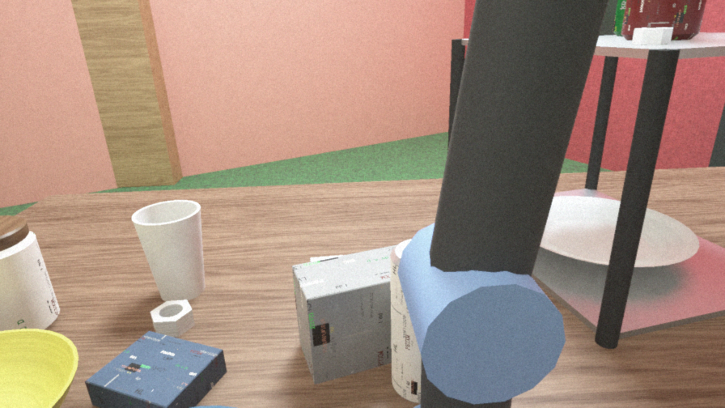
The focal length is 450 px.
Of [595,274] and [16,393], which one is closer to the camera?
[16,393]

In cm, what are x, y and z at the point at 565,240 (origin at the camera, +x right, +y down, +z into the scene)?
(28.1, 5.1, 62.9)

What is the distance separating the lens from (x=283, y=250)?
2.156ft

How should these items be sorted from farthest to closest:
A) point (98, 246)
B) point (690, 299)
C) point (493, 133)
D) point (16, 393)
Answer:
point (98, 246)
point (690, 299)
point (16, 393)
point (493, 133)

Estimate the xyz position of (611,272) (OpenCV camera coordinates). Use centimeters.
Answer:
(22.8, 6.3, 41.7)

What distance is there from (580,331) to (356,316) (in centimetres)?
24.1

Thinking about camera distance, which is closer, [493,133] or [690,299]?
[493,133]

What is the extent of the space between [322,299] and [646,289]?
0.384 metres

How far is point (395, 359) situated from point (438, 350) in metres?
0.168

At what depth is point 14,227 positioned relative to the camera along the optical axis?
46.4cm

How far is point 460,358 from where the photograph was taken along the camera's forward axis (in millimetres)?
226

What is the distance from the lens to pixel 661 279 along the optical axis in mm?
536

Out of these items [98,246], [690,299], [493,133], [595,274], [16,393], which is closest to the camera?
[493,133]

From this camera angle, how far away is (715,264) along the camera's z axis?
56.5 cm

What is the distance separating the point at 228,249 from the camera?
2.183 feet

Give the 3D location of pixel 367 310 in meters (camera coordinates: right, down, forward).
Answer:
(0.005, 0.094, 0.400)

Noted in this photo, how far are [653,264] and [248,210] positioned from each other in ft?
2.010

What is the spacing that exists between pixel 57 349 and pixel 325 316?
24.8 cm

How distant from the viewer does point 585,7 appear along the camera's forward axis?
0.596ft

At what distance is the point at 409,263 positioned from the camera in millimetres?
273

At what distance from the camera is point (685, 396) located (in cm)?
38.3

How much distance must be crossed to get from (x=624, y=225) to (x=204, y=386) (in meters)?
0.393

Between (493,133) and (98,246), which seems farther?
(98,246)
